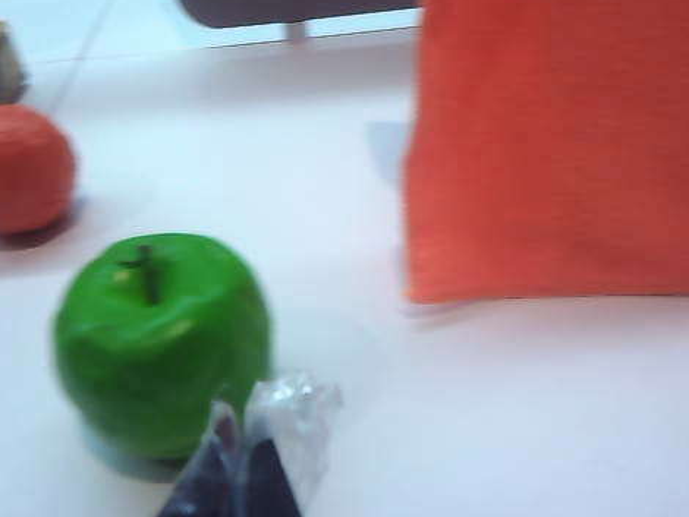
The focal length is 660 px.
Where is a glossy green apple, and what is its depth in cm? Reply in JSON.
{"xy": [161, 340], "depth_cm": 21.6}
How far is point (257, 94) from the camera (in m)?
0.526
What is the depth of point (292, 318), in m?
0.312
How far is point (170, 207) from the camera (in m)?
0.401
